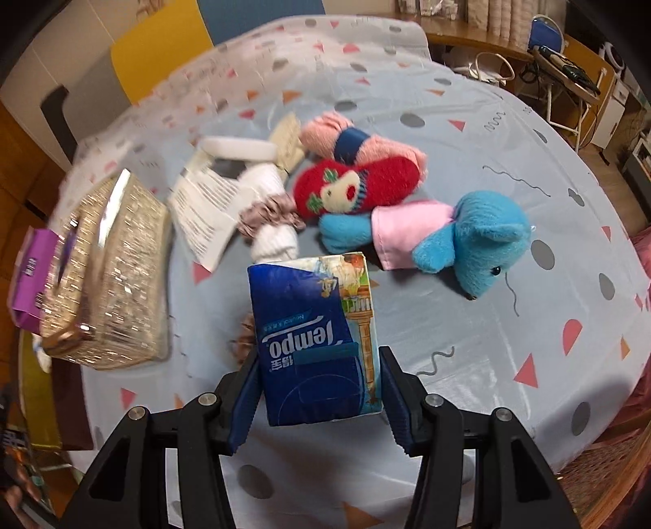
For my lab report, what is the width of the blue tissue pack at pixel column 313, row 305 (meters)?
0.048 m
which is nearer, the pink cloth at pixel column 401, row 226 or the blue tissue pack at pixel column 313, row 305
The blue tissue pack
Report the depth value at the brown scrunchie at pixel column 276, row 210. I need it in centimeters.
17.9 cm
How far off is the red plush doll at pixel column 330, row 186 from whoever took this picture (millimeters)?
171 mm
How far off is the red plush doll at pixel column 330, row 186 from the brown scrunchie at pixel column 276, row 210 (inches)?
1.7 in
